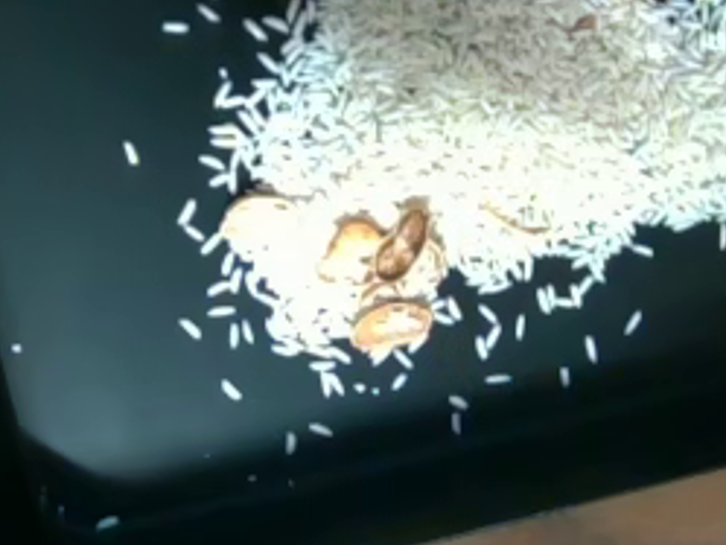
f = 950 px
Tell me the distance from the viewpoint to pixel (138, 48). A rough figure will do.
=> about 24 centimeters
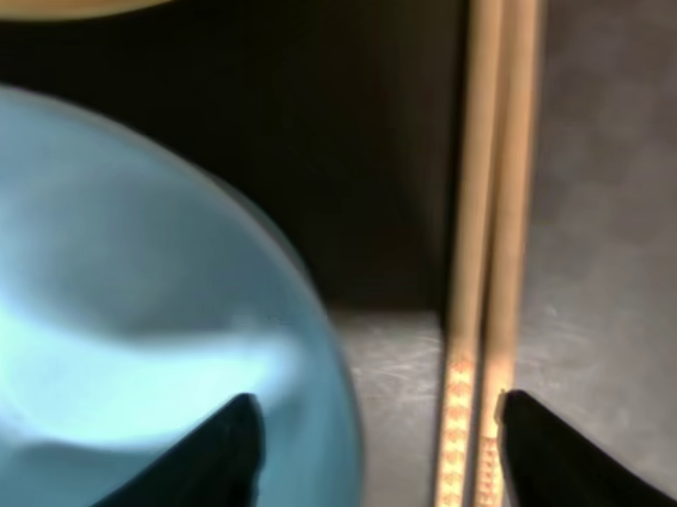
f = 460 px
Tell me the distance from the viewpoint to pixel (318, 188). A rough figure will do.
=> about 11 centimeters
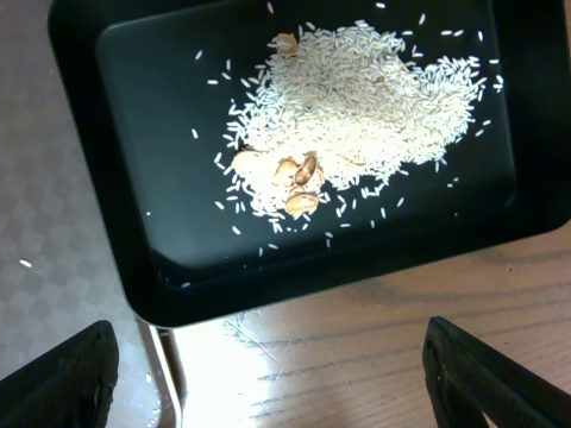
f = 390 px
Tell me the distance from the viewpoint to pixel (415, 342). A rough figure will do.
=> about 28 centimeters
